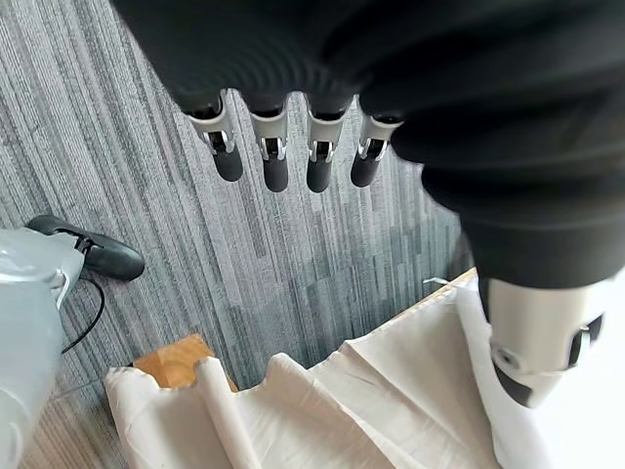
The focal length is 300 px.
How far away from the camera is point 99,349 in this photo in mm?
671

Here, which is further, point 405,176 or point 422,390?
point 405,176

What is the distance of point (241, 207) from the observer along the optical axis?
0.764 meters

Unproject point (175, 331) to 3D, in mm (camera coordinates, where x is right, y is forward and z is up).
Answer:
(-357, 760, -199)

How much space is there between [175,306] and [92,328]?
166mm

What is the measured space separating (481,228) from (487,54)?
0.132 ft

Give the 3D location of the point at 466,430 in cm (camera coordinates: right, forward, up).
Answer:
(16.8, 35.0, -20.4)

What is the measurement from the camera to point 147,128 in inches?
24.64

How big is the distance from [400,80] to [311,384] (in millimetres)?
379

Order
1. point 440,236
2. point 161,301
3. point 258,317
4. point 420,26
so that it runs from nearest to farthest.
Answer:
point 420,26, point 161,301, point 258,317, point 440,236

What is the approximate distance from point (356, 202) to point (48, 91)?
732 mm

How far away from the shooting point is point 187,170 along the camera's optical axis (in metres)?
0.681

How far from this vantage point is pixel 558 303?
0.079 meters

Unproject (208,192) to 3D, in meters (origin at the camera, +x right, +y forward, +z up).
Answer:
(-0.259, 0.715, 0.137)

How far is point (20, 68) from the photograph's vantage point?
20.56 inches

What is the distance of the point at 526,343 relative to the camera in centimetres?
9.5

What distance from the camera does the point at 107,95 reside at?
0.584 m

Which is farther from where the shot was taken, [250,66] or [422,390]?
[422,390]

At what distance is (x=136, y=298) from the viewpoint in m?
0.693

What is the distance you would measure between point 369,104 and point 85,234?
0.704 m

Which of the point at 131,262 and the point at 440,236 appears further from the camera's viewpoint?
the point at 440,236

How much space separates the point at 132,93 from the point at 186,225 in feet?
0.910

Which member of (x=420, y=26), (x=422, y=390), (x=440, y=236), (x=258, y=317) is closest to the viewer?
(x=420, y=26)
